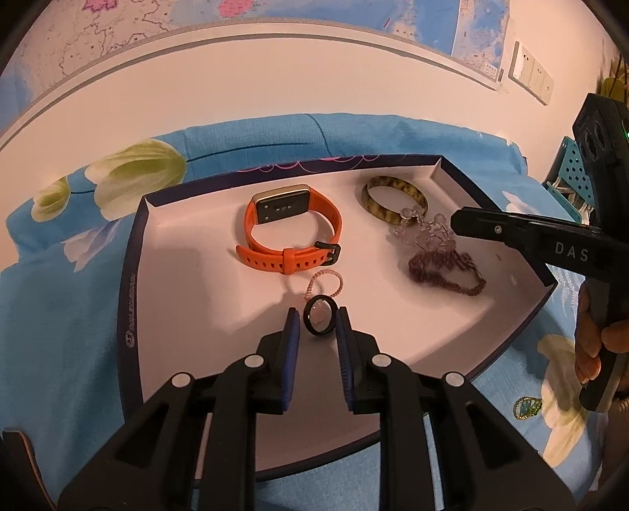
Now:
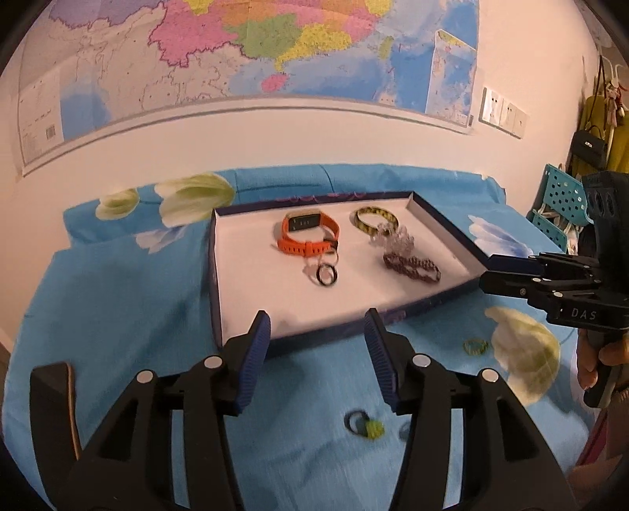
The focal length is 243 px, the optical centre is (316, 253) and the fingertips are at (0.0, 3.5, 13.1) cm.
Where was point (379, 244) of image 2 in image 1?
[404, 240]
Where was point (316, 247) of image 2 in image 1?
[302, 258]
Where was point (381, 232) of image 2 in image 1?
[407, 220]
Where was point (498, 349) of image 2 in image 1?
[546, 400]
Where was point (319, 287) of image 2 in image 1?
[309, 336]
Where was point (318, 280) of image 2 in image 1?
[306, 326]
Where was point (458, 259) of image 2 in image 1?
[504, 261]
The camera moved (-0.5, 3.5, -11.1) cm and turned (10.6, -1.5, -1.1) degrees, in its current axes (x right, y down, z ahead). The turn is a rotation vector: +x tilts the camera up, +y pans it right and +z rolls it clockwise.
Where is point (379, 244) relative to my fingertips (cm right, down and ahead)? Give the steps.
In image 1: (404, 240)
Lens distortion: small
Without the rotation = (404, 240) rotated by (-10.6, 1.5, 1.1) degrees = (412, 287)
Disparity in y = 287 - 244 = 43 px
Pixels from centre = 287 - 253 = 34 px
Depth = (focal length * move down - pixels from centre * move ahead) / disparity = (243 * 3.5 - 34 * (-11.1)) / 43 = (850.5 - (-377.4)) / 43 = 1227.9 / 43 = 28.6 cm
Right of the camera: about 7.7 cm
Down from the camera: about -1.1 cm
From the fingertips = (right, down, depth) - fingertips = (7.7, -1.1, 28.6) - (0.0, 3.5, 13.1) = (7.7, -4.6, 15.5) cm
Would the fingertips close on that exact spot? no
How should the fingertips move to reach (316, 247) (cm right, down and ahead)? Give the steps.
In image 1: (302, 258)
Lens distortion: small
Without the rotation = (302, 258) rotated by (-10.6, 1.5, 1.1) degrees = (308, 303)
Disparity in y = 303 - 247 = 56 px
Pixels from centre = 303 - 253 = 50 px
Depth = (focal length * move down - pixels from centre * move ahead) / disparity = (243 * 3.5 - 50 * (-11.1)) / 56 = (850.5 - (-555)) / 56 = 1405.5 / 56 = 25.1 cm
Right of the camera = (x - centre x) * depth / focal length = (316 - 316) * 25.1 / 243 = 0.0 cm
Down from the camera = (y - centre y) * depth / focal length = (247 - 253) * 25.1 / 243 = -0.6 cm
From the fingertips = (right, down, depth) - fingertips = (0.0, -0.6, 25.1) - (0.0, 3.5, 13.1) = (0.0, -4.1, 12.0) cm
Would the fingertips close on that exact spot? no
